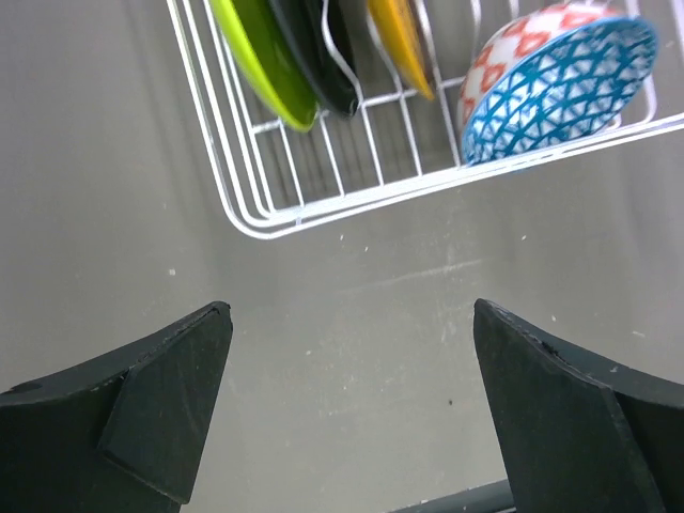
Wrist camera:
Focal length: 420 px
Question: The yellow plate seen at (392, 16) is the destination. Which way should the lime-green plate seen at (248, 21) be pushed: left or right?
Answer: Right.

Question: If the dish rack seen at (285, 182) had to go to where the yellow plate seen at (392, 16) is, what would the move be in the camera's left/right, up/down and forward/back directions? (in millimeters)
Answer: Right 71 millimeters, then up 73 millimeters, then back 94 millimeters.

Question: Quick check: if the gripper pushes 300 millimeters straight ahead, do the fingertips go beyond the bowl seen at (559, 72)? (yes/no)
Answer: Yes.

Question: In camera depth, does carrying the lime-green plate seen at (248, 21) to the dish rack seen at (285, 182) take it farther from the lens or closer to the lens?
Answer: Farther.

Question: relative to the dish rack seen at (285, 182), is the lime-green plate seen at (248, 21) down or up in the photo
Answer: Up.

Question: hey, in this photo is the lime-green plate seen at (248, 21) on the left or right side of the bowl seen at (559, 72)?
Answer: Left.

